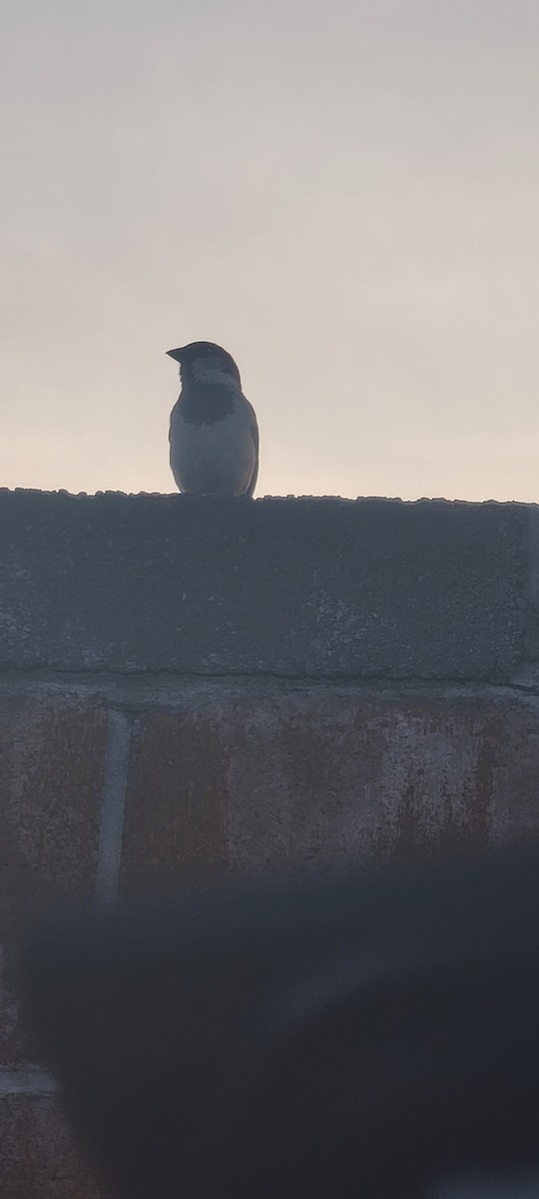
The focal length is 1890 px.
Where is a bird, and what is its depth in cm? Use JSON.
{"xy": [212, 426], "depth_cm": 121.3}
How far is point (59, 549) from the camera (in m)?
0.82
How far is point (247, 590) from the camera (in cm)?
81.4
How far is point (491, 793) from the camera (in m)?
0.79
